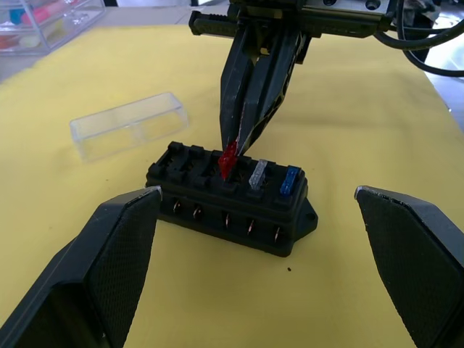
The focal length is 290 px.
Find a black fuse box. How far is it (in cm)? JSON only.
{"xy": [259, 219], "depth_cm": 14.6}
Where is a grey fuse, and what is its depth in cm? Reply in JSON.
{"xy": [257, 179], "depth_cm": 15.0}
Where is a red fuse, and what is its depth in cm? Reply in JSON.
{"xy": [228, 159], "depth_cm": 15.5}
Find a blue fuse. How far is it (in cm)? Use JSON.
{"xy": [292, 172], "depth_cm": 15.1}
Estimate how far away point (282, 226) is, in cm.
14.5
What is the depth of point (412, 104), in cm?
25.8
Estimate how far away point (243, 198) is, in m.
0.15
